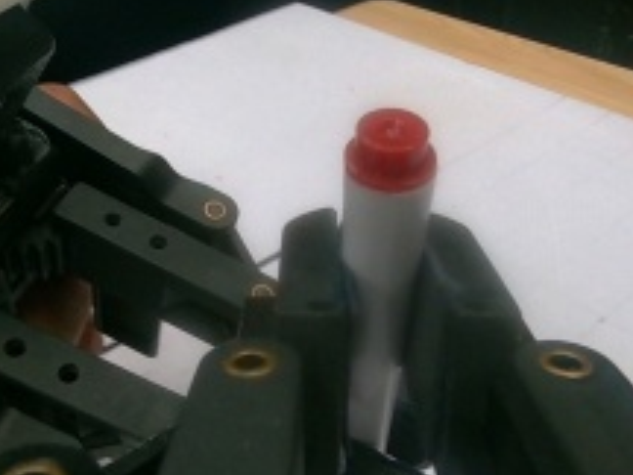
- depth reading for the point at (587, 212) (m): 0.304
- dist the point at (24, 218) to the point at (147, 83) (m): 0.382
- depth at the point at (569, 241) (m): 0.288
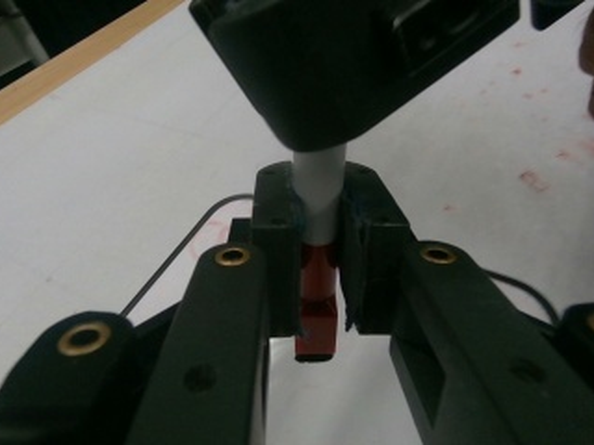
- depth reading for the point at (485, 243) (m): 0.180
- dist the point at (485, 243) to the point at (201, 249) (m): 0.130
- depth at the point at (470, 121) (m): 0.238
